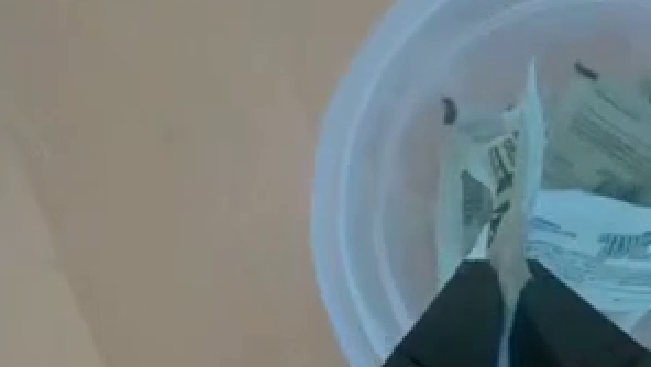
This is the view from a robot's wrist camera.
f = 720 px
Point column 636, row 328 lies at roughly 6.8 in from the camera.
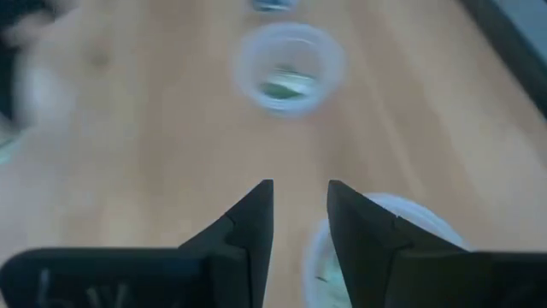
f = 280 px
Point column 304, row 174 lies at roughly 11.4 in from the camera.
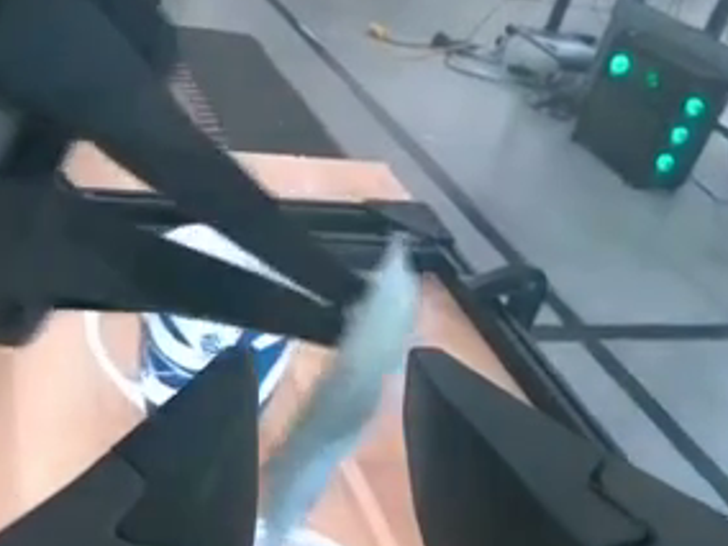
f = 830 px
Point column 557, row 47 lies at roughly 162.2 in from the camera.
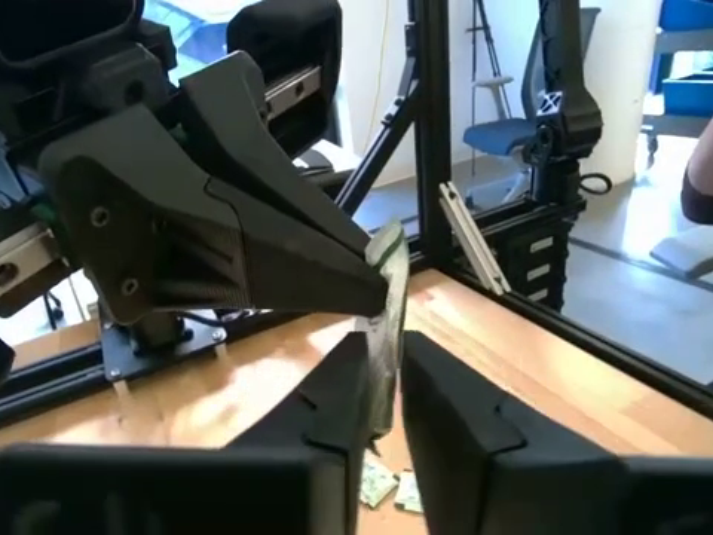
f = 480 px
Point column 709, row 351 lies at roughly 60.0 in from the camera.
